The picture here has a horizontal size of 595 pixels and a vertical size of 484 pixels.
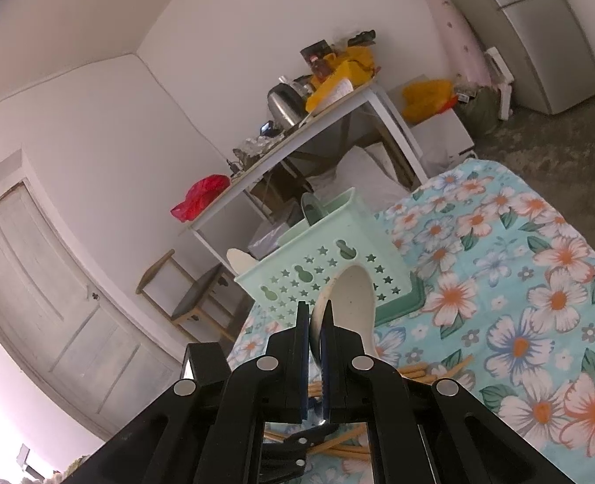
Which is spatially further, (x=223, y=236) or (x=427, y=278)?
(x=223, y=236)

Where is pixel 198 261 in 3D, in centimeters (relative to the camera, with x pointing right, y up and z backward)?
(-74.0, -14.7, -191.9)

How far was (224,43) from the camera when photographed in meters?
1.824

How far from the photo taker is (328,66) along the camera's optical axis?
112.8 cm

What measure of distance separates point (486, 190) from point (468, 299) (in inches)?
7.99

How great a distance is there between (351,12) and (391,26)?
31.0 centimetres

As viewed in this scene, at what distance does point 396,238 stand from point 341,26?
6.115 ft

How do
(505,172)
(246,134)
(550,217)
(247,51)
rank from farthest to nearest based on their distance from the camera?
(246,134) > (247,51) > (505,172) > (550,217)

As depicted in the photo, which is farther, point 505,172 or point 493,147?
point 493,147

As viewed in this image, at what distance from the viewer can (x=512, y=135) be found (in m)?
1.161

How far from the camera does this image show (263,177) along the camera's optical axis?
74.06 inches

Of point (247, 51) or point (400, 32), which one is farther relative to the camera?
point (247, 51)

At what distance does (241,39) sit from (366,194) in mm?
1718

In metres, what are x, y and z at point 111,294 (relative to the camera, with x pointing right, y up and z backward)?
(-1.247, -0.344, -1.462)

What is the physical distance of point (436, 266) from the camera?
0.286 meters

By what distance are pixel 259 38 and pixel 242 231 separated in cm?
168.9

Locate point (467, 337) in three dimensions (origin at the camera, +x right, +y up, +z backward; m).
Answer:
(0.149, -0.086, -0.194)

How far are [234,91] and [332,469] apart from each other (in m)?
2.517

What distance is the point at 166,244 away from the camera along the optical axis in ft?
5.814

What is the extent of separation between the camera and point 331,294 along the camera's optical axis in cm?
12.0

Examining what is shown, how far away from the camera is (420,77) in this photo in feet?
5.183

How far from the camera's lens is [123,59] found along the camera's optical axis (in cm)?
190.8

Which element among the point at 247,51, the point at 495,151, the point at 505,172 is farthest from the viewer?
the point at 247,51
